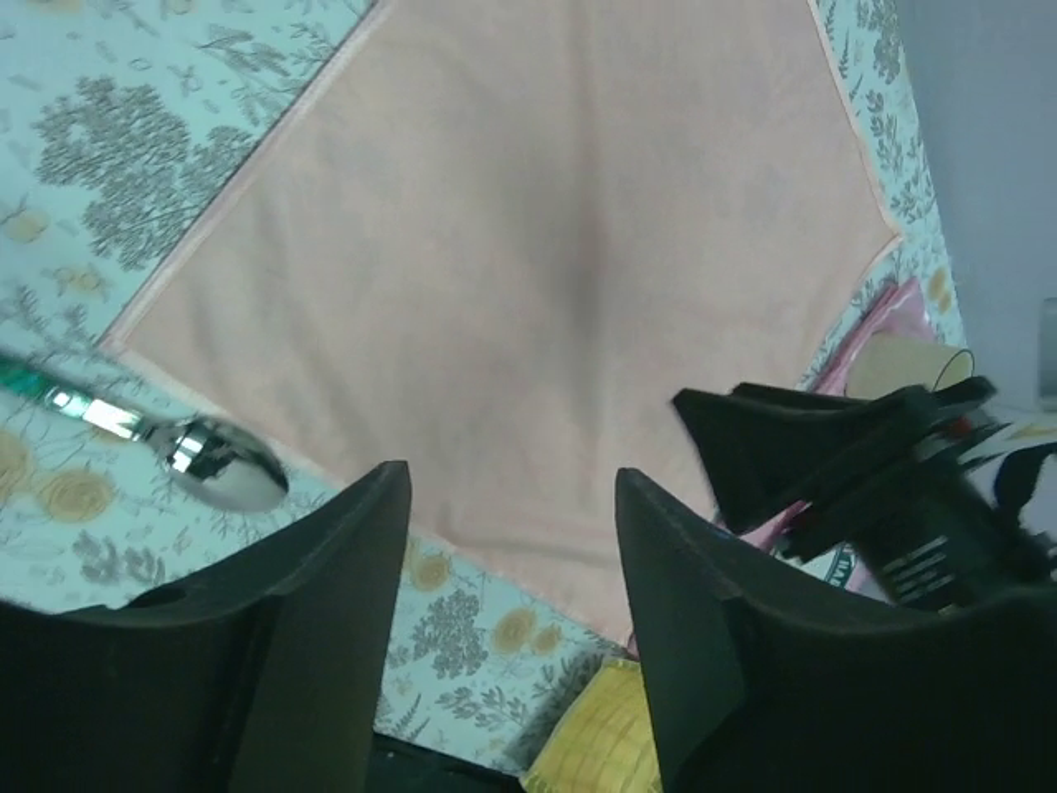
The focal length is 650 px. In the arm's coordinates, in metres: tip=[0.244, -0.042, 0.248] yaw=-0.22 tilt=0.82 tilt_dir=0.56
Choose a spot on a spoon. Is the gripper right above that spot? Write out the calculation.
Spoon: pixel (210, 458)
Spot straight below the gripper: (242, 317)
Error right in the picture ~ -0.028 m
Error up in the picture ~ -0.065 m
Picture right, in the arm's axes = (cos(yaw), sin(yaw)) = (cos(-0.22), sin(-0.22)) = (0.976, -0.218)
Picture up, in the arm's axes = (-sin(yaw), cos(yaw)) = (0.218, 0.976)
Move = error right * picture right + error up * picture up = -0.028 * (0.976, -0.218) + (-0.065) * (0.218, 0.976) = (-0.041, -0.057) m
Target = tip + move = (0.244, -0.042) + (-0.041, -0.057) = (0.203, -0.099) m
Distance to move = sqrt((-0.041)**2 + (-0.057)**2) = 0.070 m
Lined up (within 0.02 m)? 0.070 >= 0.02, so no
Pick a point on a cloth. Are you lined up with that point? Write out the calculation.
Cloth: pixel (534, 218)
Spot straight below the gripper: (242, 317)
Error right in the picture ~ 0.175 m
Error up in the picture ~ 0.041 m
Picture right, in the arm's axes = (cos(yaw), sin(yaw)) = (cos(-0.22), sin(-0.22)) = (0.976, -0.218)
Picture up, in the arm's axes = (-sin(yaw), cos(yaw)) = (0.218, 0.976)
Move = error right * picture right + error up * picture up = 0.175 * (0.976, -0.218) + 0.041 * (0.218, 0.976) = (0.180, 0.002) m
Target = tip + move = (0.244, -0.042) + (0.180, 0.002) = (0.424, -0.040) m
Distance to move = sqrt(0.180**2 + 0.002**2) = 0.180 m
Lined up (within 0.02 m)? 0.180 >= 0.02, so no
